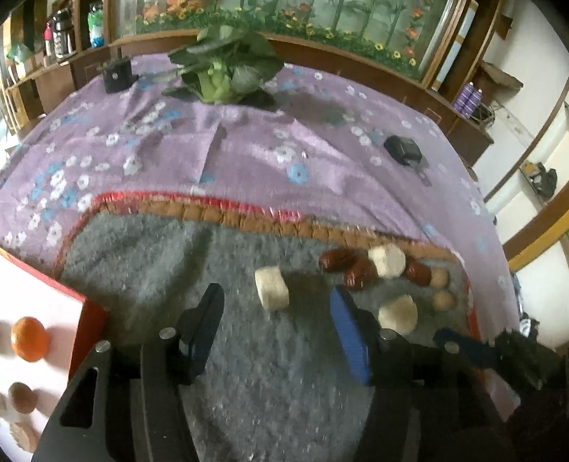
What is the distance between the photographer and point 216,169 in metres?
0.209

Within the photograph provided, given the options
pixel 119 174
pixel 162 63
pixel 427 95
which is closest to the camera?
pixel 119 174

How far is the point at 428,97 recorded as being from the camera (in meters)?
0.965

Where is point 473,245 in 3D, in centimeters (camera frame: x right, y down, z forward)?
(26.7, 1.8, 24.3)

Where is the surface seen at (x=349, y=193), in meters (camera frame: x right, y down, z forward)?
(0.065, -0.037, 0.223)

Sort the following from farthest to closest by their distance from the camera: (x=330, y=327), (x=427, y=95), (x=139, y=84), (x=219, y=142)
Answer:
1. (x=427, y=95)
2. (x=139, y=84)
3. (x=219, y=142)
4. (x=330, y=327)

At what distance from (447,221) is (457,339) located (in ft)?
0.624

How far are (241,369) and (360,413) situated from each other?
0.294 feet

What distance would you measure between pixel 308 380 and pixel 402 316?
0.261 feet

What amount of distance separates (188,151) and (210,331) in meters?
0.192

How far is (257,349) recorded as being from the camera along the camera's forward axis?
5.13 inches

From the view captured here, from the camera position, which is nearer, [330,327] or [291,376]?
[291,376]

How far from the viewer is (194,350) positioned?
6.9 centimetres

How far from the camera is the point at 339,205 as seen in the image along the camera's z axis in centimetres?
20.8

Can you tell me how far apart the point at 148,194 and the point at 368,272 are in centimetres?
18.6

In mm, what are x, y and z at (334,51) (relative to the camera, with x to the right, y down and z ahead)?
(256, -884, 864)

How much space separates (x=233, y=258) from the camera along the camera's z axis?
0.520 ft

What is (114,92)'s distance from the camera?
0.906 ft

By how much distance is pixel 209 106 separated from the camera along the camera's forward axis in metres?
0.260

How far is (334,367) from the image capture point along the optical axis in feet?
0.436

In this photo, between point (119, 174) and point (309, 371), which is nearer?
point (309, 371)

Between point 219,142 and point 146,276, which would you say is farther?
point 219,142

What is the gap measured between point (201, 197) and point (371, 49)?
1267mm
